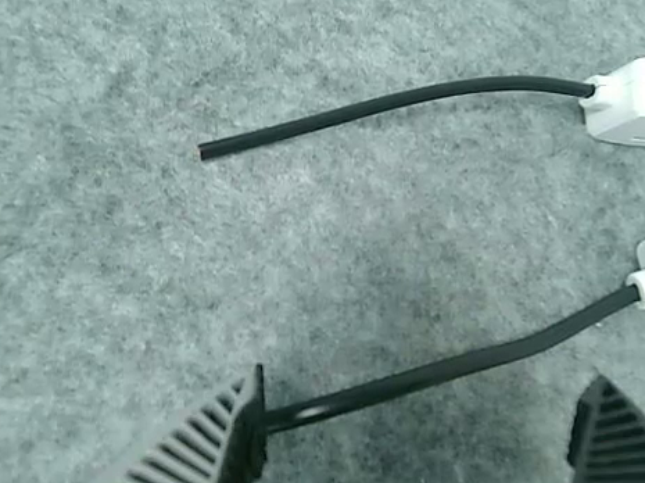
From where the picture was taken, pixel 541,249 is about 191 millimeters away.
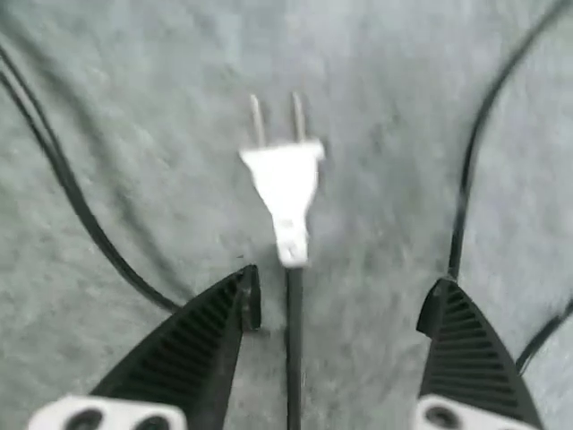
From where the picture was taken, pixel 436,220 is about 158 millimeters away.
